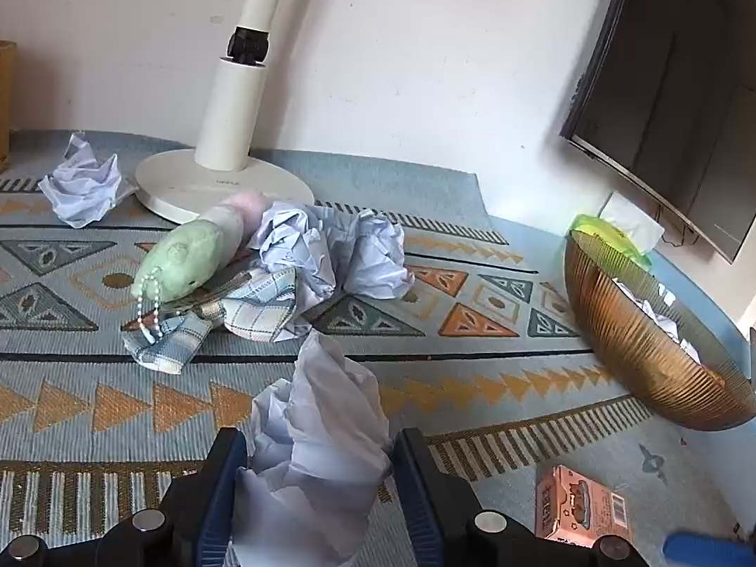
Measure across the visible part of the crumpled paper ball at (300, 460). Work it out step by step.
Real size ~ 3.6 cm
Opposite edges: (250, 450), (385, 478)
Size in pixels = sqrt((385 - 250)**2 + (478 - 450)**2) = 138 px
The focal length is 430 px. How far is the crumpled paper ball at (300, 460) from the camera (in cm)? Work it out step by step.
Distance = focal length * real size / size in pixels = 430 * 3.6 / 138 = 11.2 cm
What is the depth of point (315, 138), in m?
0.444
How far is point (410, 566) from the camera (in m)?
0.149
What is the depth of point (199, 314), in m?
0.195
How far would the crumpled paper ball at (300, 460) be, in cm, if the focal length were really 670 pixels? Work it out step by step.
Distance = focal length * real size / size in pixels = 670 * 3.6 / 138 = 17.5 cm
